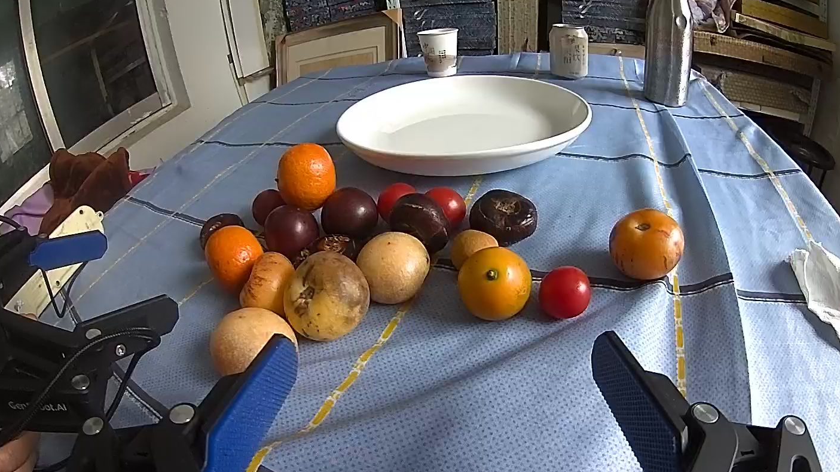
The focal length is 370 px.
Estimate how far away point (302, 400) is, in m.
0.147
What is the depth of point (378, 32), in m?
1.330
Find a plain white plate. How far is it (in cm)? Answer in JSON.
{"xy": [475, 123], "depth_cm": 39.0}
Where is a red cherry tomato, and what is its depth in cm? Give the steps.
Pixel: (564, 288)
Edges: (564, 266), (564, 318)
Size in pixels = 318 − 266 = 52 px
True size ≈ 2.6 cm
Depth = focal length × true size / size in pixels = 370 × 2.6 / 52 = 18.5 cm
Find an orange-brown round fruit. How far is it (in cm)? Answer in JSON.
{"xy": [647, 236], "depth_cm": 17.7}
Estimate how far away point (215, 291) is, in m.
0.222
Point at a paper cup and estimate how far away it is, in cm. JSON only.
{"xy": [438, 45], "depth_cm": 57.7}
